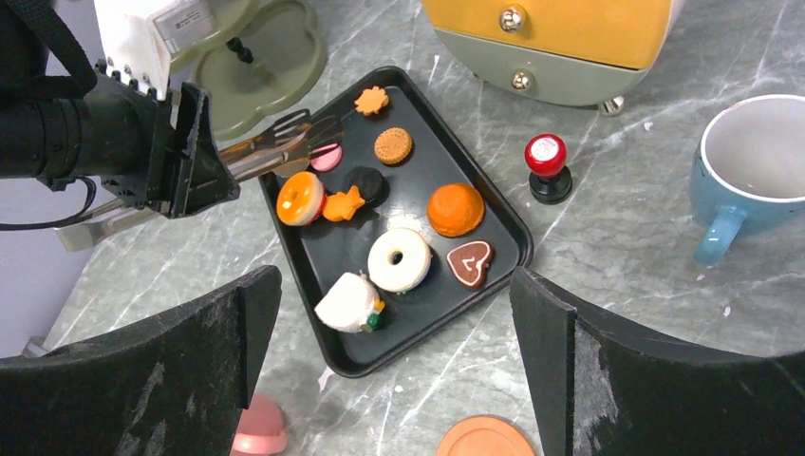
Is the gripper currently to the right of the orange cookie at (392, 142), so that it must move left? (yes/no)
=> yes
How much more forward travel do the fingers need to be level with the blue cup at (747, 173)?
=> 6.4 inches
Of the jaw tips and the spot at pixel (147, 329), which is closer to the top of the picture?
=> the jaw tips
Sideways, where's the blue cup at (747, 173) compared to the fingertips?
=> right by 10.9 inches
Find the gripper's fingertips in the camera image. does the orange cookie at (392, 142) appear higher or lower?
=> higher
